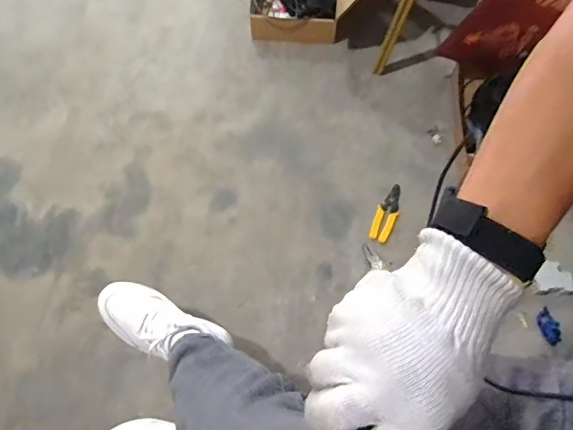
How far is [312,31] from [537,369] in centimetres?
113.8

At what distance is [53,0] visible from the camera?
4.743 ft

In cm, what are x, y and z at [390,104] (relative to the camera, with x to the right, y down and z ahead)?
(29.8, -31.9, 128.2)

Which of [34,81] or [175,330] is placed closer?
[175,330]

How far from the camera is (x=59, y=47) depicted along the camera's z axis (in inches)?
51.33

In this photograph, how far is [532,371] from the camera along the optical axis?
0.46m

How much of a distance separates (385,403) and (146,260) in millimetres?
852

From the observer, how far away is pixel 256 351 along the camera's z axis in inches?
37.43

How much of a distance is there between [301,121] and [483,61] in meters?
0.50

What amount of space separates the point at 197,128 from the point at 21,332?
0.65 meters

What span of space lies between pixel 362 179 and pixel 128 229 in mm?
613

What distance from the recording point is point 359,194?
1127 millimetres

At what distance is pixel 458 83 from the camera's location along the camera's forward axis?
4.100 feet

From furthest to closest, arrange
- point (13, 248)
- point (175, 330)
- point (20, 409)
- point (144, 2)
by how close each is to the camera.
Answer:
point (144, 2) > point (13, 248) > point (20, 409) > point (175, 330)

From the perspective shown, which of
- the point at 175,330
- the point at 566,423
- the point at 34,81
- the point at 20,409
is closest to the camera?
the point at 566,423

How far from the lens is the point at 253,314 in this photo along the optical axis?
0.97 meters

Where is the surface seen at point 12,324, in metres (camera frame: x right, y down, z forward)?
(-0.596, 0.237, 0.910)

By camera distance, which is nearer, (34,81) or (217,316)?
(217,316)

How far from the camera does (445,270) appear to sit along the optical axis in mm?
273

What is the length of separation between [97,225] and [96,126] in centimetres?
25.4

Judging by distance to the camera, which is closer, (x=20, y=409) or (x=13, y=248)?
(x=20, y=409)

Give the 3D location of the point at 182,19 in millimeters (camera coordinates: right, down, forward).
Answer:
(-325, -605, 1337)

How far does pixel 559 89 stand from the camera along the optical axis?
0.875 feet
